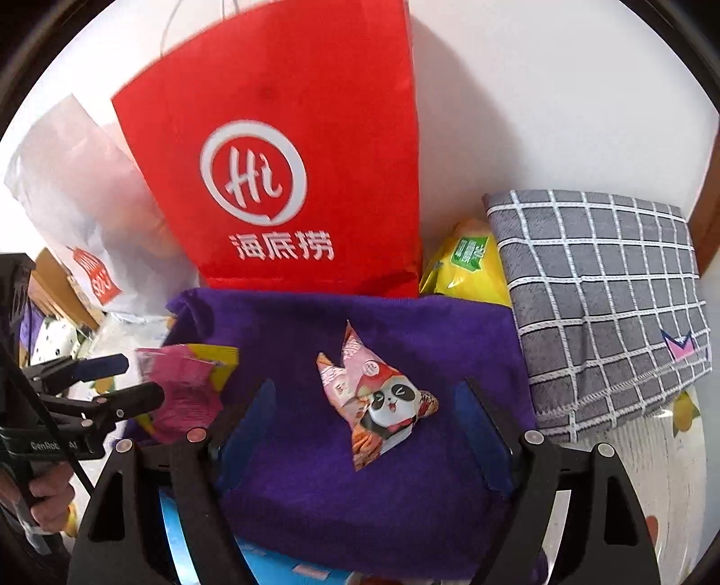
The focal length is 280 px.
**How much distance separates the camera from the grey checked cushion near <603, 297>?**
19 centimeters

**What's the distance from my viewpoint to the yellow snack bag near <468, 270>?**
23 centimeters

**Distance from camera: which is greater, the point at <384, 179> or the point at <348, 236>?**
the point at <348, 236>

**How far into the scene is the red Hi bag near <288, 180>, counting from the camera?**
16 centimeters

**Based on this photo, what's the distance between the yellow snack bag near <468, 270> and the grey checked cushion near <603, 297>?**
14 centimeters

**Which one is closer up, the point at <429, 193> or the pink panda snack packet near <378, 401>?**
the pink panda snack packet near <378, 401>

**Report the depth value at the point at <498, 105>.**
18 centimeters

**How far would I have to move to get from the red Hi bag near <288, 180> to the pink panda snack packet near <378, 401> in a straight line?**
15 centimeters

